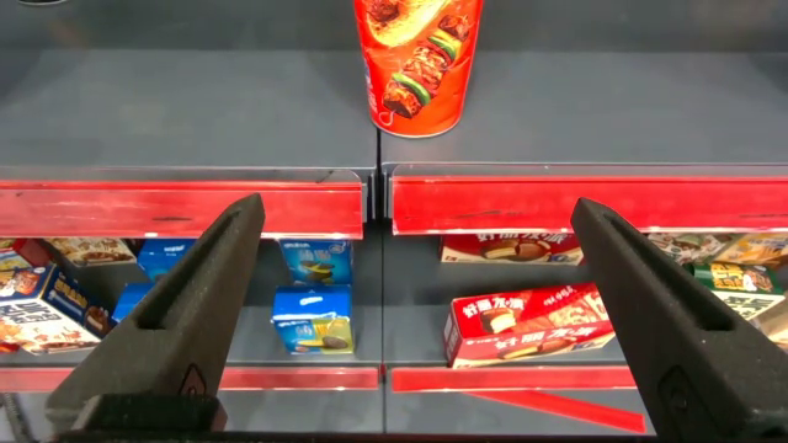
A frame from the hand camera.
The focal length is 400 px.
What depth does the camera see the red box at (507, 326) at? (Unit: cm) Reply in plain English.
The range from the camera to the red box at (507, 326) is 46.7 cm.

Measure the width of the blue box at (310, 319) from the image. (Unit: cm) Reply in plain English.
The breadth of the blue box at (310, 319) is about 8.8 cm.

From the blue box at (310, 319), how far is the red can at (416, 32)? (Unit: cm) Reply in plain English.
The distance of the blue box at (310, 319) from the red can at (416, 32) is about 33.7 cm.

